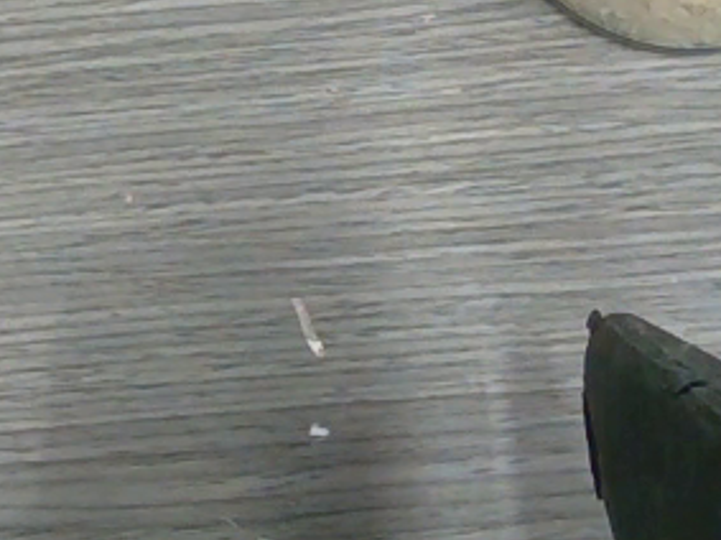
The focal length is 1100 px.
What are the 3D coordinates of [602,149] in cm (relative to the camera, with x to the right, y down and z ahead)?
(4.2, -2.2, 19.7)

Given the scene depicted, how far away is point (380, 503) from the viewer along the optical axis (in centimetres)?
18.0

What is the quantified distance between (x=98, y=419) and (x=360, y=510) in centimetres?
4.6

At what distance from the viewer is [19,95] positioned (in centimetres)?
20.2

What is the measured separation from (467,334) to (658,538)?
0.066 meters

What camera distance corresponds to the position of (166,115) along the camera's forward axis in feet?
0.656

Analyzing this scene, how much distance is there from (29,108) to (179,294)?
47 mm

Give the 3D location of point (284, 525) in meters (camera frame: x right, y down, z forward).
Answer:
(-0.013, 0.041, 0.179)

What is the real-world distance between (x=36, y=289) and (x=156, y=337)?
0.92 inches

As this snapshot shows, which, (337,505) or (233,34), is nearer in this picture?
(337,505)

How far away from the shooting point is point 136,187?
196 millimetres

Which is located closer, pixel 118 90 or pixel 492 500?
pixel 492 500

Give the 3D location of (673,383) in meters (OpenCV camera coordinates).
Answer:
(0.033, 0.012, 0.121)

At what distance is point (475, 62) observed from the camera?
203 millimetres

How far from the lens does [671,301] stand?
0.619ft

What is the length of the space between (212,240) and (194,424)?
32 mm

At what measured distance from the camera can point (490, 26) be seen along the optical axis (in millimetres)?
205

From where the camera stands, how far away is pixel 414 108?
20.0 cm

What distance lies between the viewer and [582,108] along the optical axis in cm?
19.9

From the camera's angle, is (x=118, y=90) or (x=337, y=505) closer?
(x=337, y=505)
